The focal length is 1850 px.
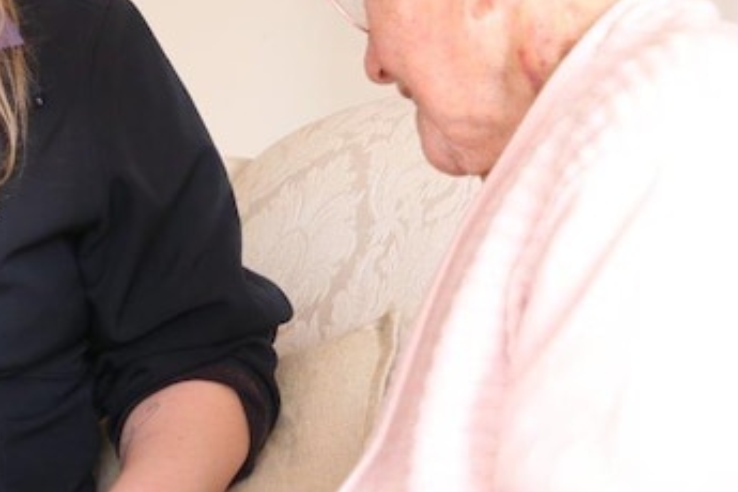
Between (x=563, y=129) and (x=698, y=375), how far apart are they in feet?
0.57

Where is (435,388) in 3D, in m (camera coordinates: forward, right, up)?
(1.05, 0.04, -0.08)

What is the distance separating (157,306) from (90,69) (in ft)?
0.72

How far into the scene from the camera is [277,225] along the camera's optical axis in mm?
1907

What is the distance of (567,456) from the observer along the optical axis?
923 millimetres

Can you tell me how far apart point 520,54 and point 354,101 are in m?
2.33

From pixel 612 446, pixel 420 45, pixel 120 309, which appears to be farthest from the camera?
pixel 120 309

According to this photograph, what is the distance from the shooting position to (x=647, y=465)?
91cm

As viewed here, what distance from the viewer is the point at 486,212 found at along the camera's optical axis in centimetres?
107

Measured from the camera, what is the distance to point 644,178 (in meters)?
0.96

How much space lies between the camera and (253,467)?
1.67 metres

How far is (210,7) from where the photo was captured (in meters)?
3.32

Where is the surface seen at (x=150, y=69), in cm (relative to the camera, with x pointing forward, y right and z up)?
(166, -20, 16)

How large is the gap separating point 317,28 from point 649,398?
8.38 feet

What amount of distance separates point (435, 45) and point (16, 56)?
0.60 meters

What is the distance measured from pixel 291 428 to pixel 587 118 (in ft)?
2.38

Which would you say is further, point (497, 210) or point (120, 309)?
point (120, 309)

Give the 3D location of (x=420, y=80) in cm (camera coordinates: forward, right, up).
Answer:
(115, 3, 10)

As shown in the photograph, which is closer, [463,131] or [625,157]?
[625,157]

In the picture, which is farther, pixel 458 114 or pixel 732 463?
pixel 458 114

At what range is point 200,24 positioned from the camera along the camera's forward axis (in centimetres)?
332

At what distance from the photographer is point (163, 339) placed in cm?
165

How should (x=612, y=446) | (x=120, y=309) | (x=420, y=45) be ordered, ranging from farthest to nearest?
(x=120, y=309) > (x=420, y=45) > (x=612, y=446)
